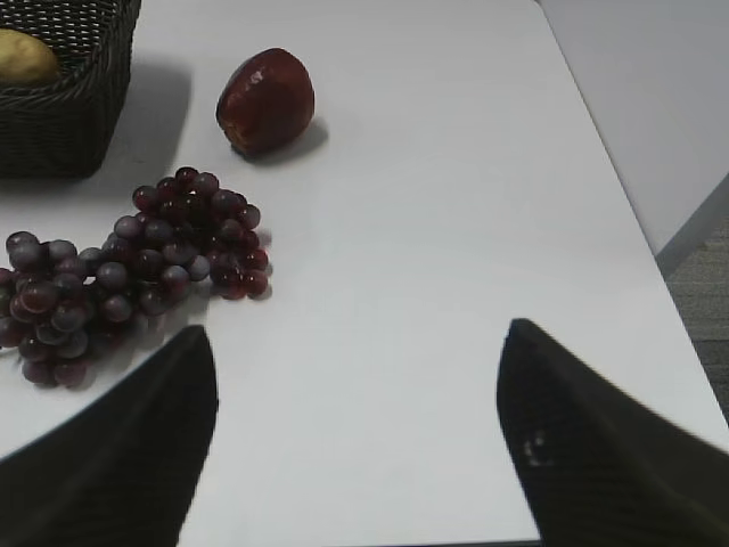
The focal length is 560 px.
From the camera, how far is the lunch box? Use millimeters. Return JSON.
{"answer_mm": null}
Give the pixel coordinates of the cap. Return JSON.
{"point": null}
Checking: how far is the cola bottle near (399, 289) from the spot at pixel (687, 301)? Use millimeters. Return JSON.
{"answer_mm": null}
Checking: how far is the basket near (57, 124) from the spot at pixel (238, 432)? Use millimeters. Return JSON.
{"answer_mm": 250}
